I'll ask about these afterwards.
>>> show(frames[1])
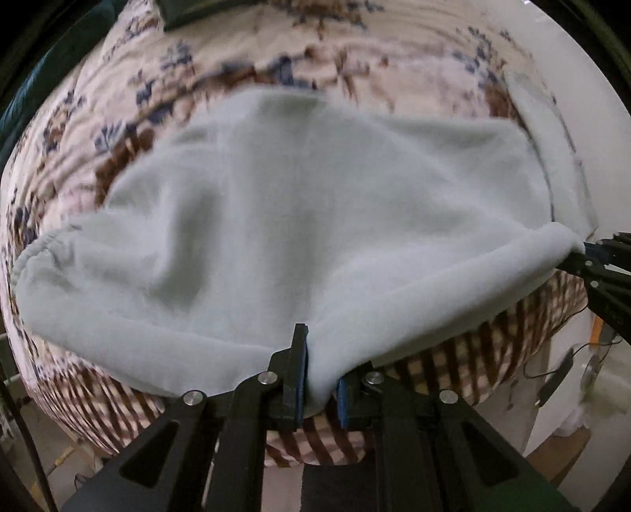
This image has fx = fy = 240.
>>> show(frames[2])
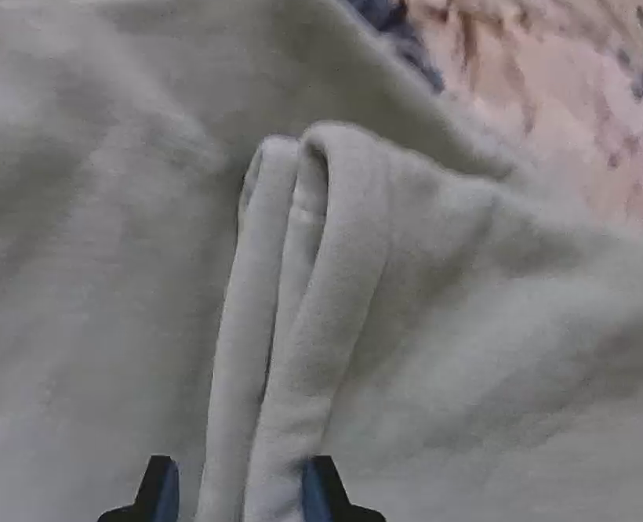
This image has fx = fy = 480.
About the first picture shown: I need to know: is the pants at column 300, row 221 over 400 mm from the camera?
No

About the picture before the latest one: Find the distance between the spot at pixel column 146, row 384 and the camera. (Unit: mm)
115 mm

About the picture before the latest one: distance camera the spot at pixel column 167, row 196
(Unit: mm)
167 mm

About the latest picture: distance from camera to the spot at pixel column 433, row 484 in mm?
139 mm

